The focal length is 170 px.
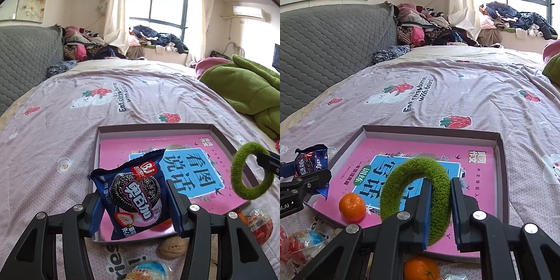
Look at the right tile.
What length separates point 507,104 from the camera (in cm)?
41.6

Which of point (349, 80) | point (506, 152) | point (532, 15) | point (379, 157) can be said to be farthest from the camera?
point (532, 15)

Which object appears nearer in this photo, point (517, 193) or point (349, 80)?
point (517, 193)

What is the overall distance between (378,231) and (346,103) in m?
0.586

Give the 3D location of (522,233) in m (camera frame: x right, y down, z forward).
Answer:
(0.044, 0.042, 0.055)

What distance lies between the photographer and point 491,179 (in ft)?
0.785

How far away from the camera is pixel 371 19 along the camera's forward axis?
1.167 metres

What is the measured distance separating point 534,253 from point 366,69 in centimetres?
108.2

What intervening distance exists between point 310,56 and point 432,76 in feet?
2.353

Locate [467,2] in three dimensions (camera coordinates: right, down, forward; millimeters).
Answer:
(574, -1915, 1668)

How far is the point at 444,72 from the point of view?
0.667m

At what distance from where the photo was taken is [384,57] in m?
1.188

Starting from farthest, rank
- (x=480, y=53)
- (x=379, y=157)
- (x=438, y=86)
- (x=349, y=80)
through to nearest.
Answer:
(x=480, y=53), (x=349, y=80), (x=438, y=86), (x=379, y=157)

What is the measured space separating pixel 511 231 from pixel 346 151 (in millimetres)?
339

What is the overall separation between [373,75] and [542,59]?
1.171 meters

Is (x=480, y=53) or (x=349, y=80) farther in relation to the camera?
(x=480, y=53)

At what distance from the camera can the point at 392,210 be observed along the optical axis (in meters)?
0.139

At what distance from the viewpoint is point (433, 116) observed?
16.68 inches

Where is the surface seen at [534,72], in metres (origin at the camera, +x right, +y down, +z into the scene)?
(0.493, -0.303, 0.562)

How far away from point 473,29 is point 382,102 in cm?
209.8

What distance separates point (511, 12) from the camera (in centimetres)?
190.5

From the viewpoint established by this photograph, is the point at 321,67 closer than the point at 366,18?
Yes

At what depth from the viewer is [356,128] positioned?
0.430 metres
